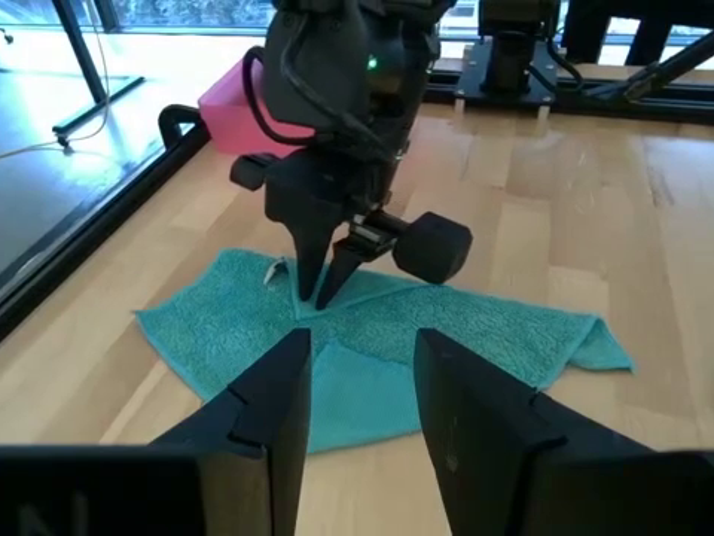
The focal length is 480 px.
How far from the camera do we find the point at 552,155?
0.583 metres

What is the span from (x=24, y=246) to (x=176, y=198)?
1796 millimetres

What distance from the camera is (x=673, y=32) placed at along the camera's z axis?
97.3cm

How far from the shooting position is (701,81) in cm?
69.4

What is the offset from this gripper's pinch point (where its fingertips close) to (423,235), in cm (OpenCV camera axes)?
(4.3, -4.2, 22.4)

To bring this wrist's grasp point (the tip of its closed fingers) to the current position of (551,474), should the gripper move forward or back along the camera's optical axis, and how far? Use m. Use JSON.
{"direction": "back", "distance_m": 0.053}

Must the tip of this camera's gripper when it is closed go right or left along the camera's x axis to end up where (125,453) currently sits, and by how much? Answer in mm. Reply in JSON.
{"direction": "left", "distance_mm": 18}

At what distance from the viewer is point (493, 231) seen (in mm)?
480

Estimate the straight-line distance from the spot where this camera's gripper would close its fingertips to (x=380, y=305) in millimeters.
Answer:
296

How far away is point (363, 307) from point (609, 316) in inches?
7.65

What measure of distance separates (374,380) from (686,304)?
26.1cm

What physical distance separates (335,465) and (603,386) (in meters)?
0.195

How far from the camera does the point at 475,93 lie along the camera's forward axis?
66.4 cm

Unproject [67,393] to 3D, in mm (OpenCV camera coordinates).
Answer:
(-222, 96, 349)

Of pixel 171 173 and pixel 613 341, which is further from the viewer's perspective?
pixel 171 173

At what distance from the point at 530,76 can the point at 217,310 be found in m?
0.543

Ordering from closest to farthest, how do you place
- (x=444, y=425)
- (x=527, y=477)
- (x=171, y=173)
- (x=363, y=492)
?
(x=527, y=477), (x=444, y=425), (x=363, y=492), (x=171, y=173)

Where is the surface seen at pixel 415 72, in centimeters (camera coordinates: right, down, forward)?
(3.2, -10.9, 27.3)

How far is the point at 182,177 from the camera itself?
571 millimetres

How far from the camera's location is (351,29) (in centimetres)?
24.0

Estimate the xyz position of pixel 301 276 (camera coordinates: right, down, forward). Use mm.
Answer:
(-45, 7, 382)

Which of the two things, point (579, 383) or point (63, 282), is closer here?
point (579, 383)

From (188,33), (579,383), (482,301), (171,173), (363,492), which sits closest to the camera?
(363,492)

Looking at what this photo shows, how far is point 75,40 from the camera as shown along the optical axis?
8.633 feet

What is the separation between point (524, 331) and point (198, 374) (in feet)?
0.827

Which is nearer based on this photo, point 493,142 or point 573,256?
point 573,256

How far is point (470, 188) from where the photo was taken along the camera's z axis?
0.536 meters
